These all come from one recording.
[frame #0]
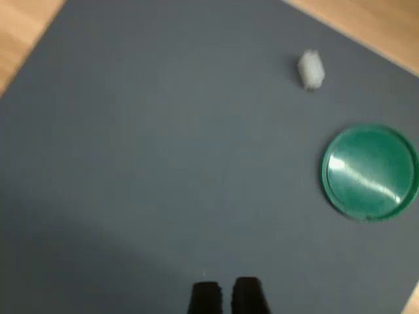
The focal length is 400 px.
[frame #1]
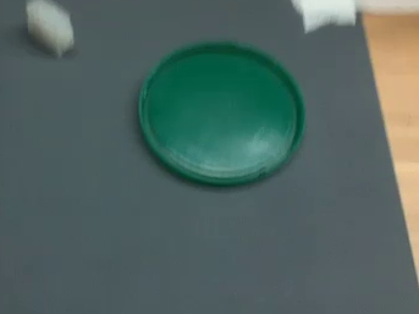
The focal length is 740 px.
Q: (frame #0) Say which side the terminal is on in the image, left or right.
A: right
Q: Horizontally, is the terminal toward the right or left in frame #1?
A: left
